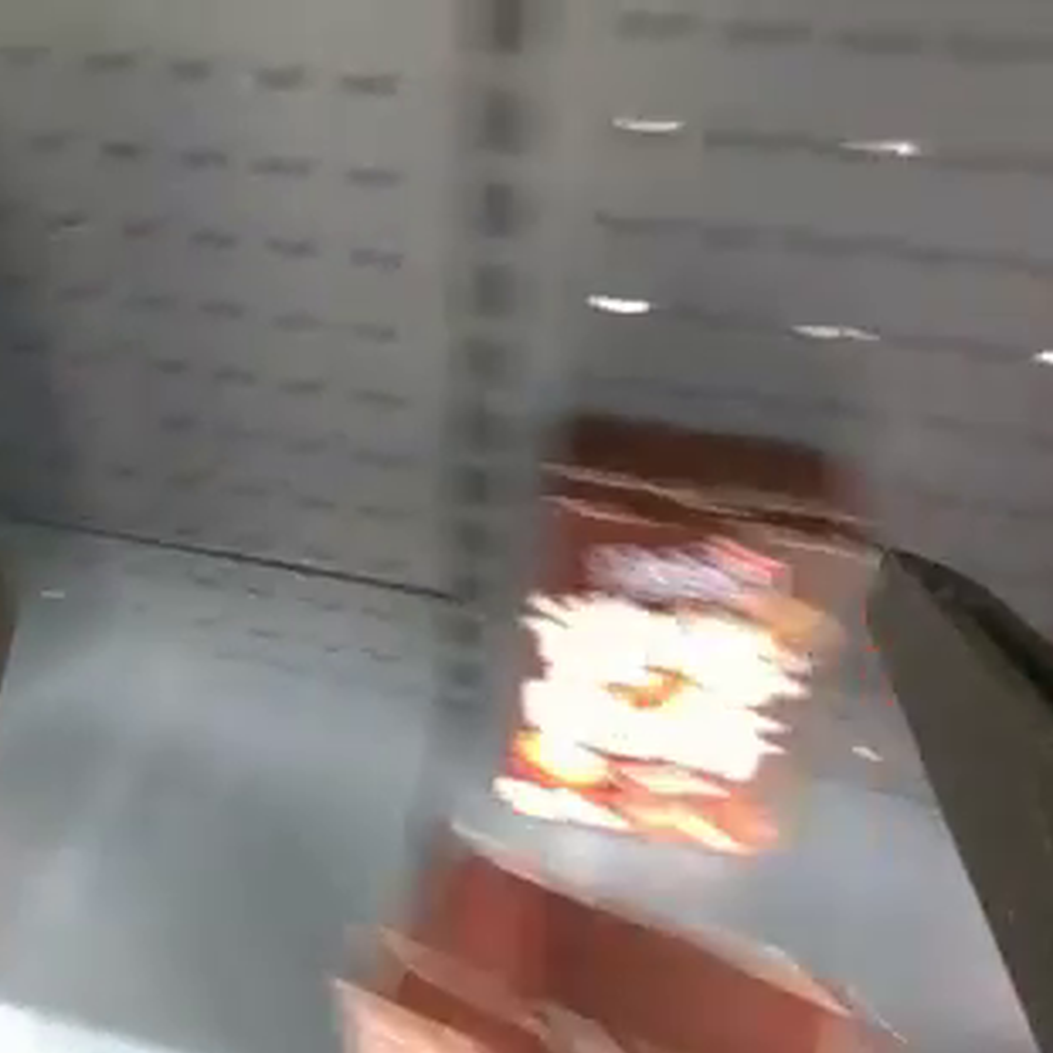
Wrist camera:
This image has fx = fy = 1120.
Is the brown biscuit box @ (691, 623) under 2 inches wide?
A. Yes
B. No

B

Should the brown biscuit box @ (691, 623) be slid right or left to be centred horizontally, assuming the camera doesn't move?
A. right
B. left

B

